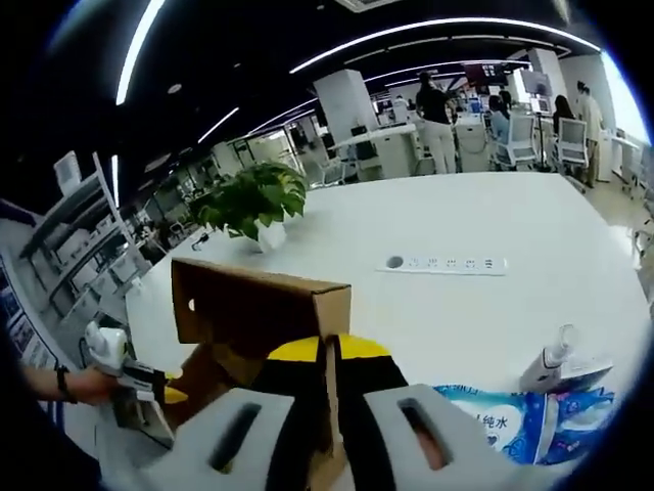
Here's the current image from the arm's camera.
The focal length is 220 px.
If I'm looking through this camera, how far away is the point at (x=458, y=351) (centimeters)? Format: JSON
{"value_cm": 24.0}

At what distance from the camera does the point at (x=276, y=164) appear (centimeters)? Format: JSON
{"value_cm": 66.3}

closer one? the point at (x=184, y=346) / the point at (x=412, y=93)
Format: JSON
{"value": "point at (x=184, y=346)"}

If you stretched a string from the point at (x=276, y=164) straight to the point at (x=335, y=117), how long would it be (centimeters)? Format: JSON
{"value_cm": 509.4}

How far apart are the point at (x=469, y=216) and the point at (x=412, y=93) in real space, point to point (centimeters)? Format: JSON
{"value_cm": 606.7}

Along the viewing direction, how far away is the point at (x=469, y=216) (centimeters)? Format: JSON
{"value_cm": 49.3}

What is the distance between the camera and the point at (x=453, y=137) (centimeters)? Format: JSON
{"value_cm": 200.5}

